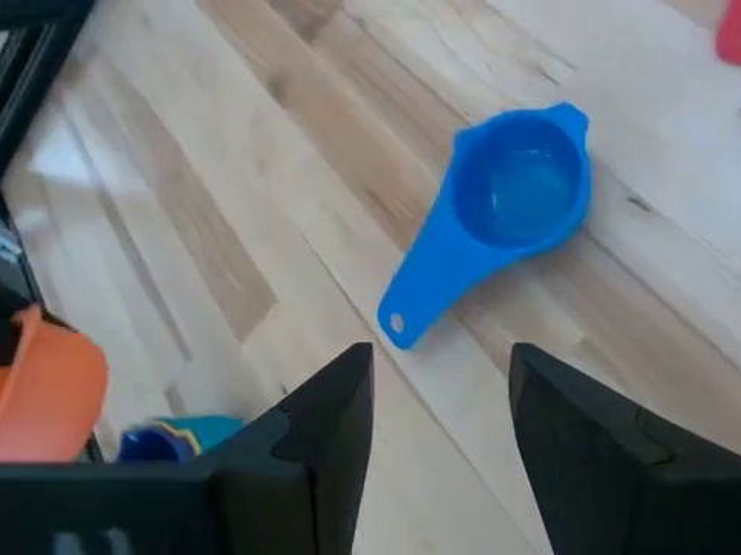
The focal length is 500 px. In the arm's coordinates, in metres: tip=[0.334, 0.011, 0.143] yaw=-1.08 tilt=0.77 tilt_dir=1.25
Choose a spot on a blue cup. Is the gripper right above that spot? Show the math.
Blue cup: pixel (511, 202)
Going straight down, the gripper lands at: (598, 368)
Error right in the picture ≈ -0.035 m
Error up in the picture ≈ 0.083 m
Picture right, in the arm's axes = (cos(yaw), sin(yaw)) = (cos(-1.08), sin(-1.08)) = (0.471, -0.882)
Picture up, in the arm's axes = (-sin(yaw), cos(yaw)) = (0.882, 0.471)
Move = error right * picture right + error up * picture up = -0.035 * (0.471, -0.882) + 0.083 * (0.882, 0.471) = (0.057, 0.070) m
Goal = tip + move = (0.334, 0.011) + (0.057, 0.070) = (0.391, 0.081) m
Length of the move = sqrt(0.057^2 + 0.070^2) = 0.090 m
Lined up (within 0.02 m)? 0.090 >= 0.02, so no
